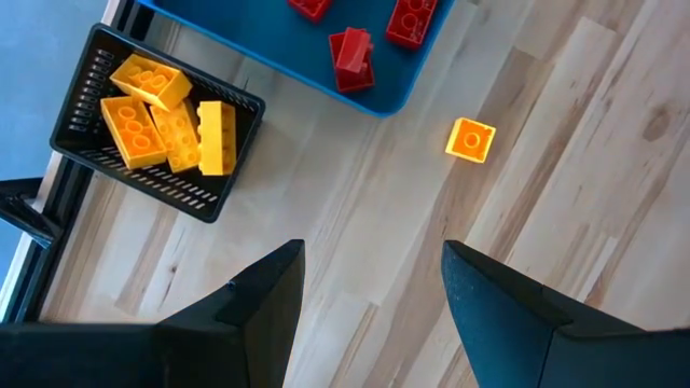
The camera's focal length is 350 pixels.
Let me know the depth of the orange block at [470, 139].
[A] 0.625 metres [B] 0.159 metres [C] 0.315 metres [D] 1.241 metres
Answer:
[C]
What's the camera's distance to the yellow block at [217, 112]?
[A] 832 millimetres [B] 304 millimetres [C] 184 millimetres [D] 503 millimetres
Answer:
[B]
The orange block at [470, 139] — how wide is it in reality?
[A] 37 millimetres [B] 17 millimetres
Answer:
[A]
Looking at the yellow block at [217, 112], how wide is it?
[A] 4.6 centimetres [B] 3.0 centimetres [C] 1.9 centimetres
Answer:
[B]
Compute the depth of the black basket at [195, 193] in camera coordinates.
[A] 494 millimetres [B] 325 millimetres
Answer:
[B]
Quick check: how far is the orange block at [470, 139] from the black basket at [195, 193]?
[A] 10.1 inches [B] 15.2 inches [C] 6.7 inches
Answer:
[A]
